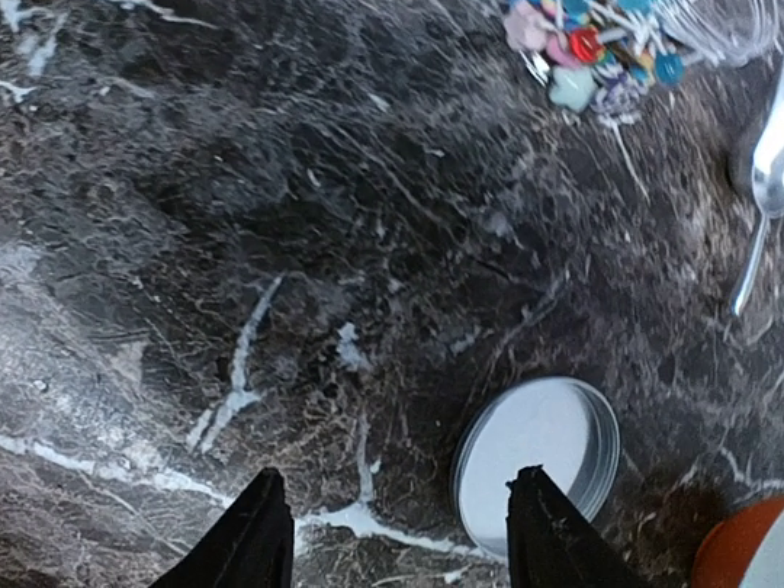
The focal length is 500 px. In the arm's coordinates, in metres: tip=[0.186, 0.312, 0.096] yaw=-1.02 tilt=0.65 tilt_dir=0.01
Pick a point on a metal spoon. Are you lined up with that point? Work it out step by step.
Metal spoon: at (771, 160)
Where the gripper would land if it went straight down: (315, 405)
Gap right in the picture ≈ 0.264 m
Gap up in the picture ≈ 0.115 m
Picture right, in the arm's axes = (cos(yaw), sin(yaw)) = (cos(-1.02), sin(-1.02)) = (0.523, -0.852)
Picture up, in the arm's axes = (-sin(yaw), cos(yaw)) = (0.852, 0.523)
Move = gap right * picture right + gap up * picture up = 0.264 * (0.523, -0.852) + 0.115 * (0.852, 0.523) = (0.236, -0.165) m
New position = tip + move = (0.186, 0.312) + (0.236, -0.165) = (0.422, 0.147) m
Length of the move = sqrt(0.236^2 + (-0.165)^2) = 0.288 m
Lined up (within 0.02 m)? 0.288 >= 0.02, so no
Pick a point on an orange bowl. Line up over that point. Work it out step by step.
Orange bowl: at (768, 565)
Where the gripper would land if it went straight down: (315, 405)
Gap right in the picture ≈ 0.291 m
Gap up in the picture ≈ -0.159 m
Picture right, in the arm's axes = (cos(yaw), sin(yaw)) = (cos(-1.02), sin(-1.02)) = (0.523, -0.852)
Picture up, in the arm's axes = (-sin(yaw), cos(yaw)) = (0.852, 0.523)
Move = gap right * picture right + gap up * picture up = 0.291 * (0.523, -0.852) + (-0.159) * (0.852, 0.523) = (0.017, -0.331) m
New position = tip + move = (0.186, 0.312) + (0.017, -0.331) = (0.203, -0.019) m
Length of the move = sqrt(0.017^2 + (-0.331)^2) = 0.331 m
Lined up before moving (within 0.02 m)? 0.331 >= 0.02, so no
